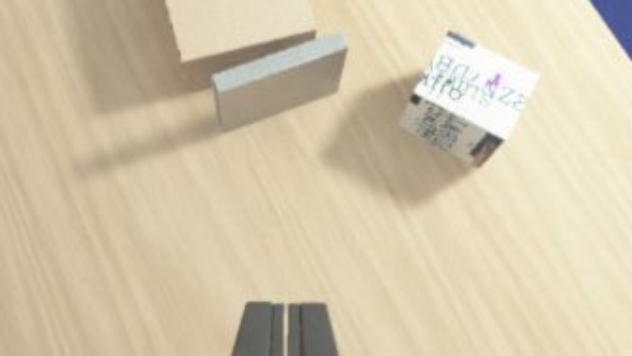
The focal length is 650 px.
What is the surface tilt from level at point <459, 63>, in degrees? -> 0
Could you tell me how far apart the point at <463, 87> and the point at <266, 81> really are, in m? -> 0.13
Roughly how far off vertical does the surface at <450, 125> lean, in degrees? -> 0
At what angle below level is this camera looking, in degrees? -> 71
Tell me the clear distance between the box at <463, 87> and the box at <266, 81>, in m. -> 0.05
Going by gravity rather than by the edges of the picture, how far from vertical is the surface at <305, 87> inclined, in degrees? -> 0
